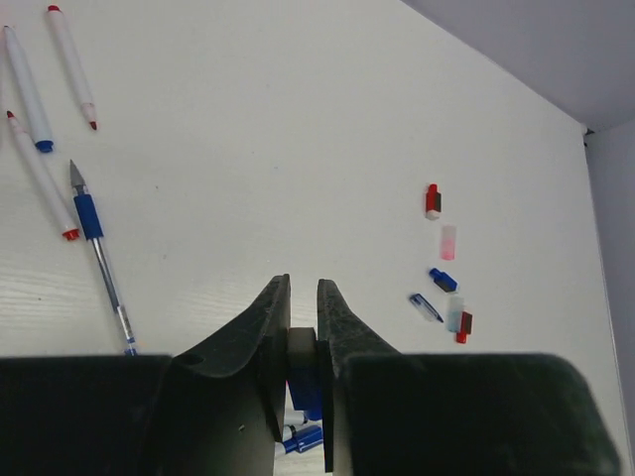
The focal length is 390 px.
How much deeper does the surface at column 563, row 206 sit in the image than the surface at column 151, row 234? Report lengths in inches. Leave out the unit. Answer: 13.8
How much deeper does the surface at column 486, row 38 sit in the image than the surface at column 203, row 35? Report lengths in inches. Leave out the unit. Answer: 8.9
How much deeper does the surface at column 307, row 297 sit in the image than the surface at column 223, row 461? Report lengths in inches. Leave out the unit. Answer: 10.7
Along the viewing direction, how far away is the surface at column 200, row 235? Report lengths in inches. Leave out the unit. Answer: 11.6
How far is the surface at column 200, row 235 from the surface at column 223, row 461? Report lengths in inches. Leave out the unit. Answer: 9.8
Straight-line distance, the surface at column 563, row 206 to the surface at column 151, row 234? Report lengths in inches. Leave out the unit. Answer: 24.6
